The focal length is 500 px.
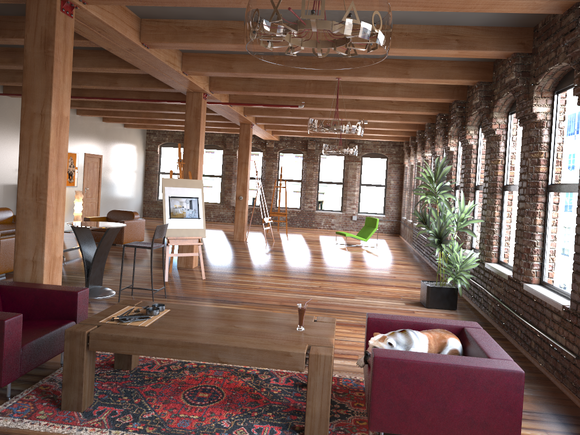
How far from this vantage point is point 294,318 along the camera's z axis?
388 centimetres

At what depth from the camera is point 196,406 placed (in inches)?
136

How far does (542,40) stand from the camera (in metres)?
5.03

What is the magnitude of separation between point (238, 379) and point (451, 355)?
1717 mm

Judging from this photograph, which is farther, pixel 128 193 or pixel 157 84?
pixel 128 193

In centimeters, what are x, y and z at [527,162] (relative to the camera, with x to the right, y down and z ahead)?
(254, -34, 536)

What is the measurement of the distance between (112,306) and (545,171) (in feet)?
14.4

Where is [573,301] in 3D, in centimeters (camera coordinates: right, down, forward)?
(233, 88, 412)

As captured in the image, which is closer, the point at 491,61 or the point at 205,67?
the point at 491,61

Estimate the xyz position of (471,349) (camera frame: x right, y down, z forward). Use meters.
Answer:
(1.23, 1.05, 3.39)

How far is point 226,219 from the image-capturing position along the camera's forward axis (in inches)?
715

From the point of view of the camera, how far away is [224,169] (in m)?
18.2

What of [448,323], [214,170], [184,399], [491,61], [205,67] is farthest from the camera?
[214,170]

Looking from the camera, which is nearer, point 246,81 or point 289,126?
point 246,81

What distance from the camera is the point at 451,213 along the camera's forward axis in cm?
665

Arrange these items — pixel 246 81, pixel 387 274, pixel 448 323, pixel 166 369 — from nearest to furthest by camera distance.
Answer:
pixel 448 323, pixel 166 369, pixel 246 81, pixel 387 274

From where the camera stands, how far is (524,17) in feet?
16.5

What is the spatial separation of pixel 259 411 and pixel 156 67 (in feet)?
16.4

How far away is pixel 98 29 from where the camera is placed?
17.3 ft

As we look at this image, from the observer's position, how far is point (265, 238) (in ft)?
42.4

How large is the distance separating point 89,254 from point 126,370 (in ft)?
9.42

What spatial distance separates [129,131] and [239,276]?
34.3 feet

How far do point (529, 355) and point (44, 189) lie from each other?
190 inches
